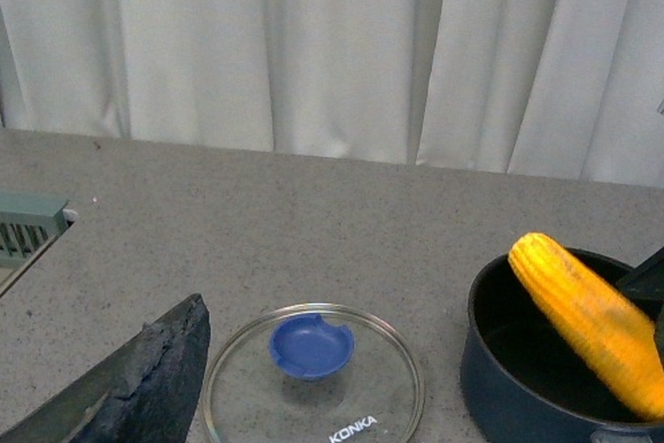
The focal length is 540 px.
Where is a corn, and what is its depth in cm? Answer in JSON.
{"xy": [611, 334], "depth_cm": 33.7}
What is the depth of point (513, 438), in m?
0.361
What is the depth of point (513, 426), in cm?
35.7
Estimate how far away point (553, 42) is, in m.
0.616
